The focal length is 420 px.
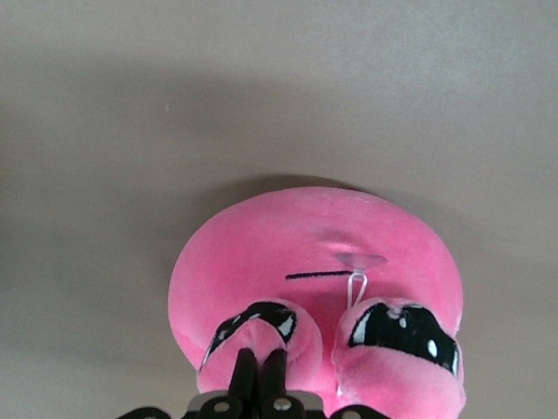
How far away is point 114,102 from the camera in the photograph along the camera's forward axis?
0.309m

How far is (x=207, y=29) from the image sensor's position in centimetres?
28.8

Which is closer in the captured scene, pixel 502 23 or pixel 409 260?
pixel 409 260

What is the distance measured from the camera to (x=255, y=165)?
0.316 metres

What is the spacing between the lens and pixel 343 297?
0.685 ft

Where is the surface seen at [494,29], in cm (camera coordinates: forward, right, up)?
(27.4, 14.3, 11.9)

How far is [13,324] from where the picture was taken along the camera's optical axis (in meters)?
0.379

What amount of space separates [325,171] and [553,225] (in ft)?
0.592

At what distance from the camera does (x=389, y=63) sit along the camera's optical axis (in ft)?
0.939

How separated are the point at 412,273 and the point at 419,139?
0.116m

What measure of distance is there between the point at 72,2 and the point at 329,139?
0.200 metres

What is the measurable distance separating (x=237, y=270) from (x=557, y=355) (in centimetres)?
30.3

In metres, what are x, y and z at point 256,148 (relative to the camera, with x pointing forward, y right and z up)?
(0.312, -0.017, 0.045)

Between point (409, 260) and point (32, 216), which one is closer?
point (409, 260)

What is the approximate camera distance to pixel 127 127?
314 millimetres

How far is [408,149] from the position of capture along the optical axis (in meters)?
0.303

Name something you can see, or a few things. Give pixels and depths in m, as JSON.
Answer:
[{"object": "toy", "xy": [309, 240], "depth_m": 0.231}]
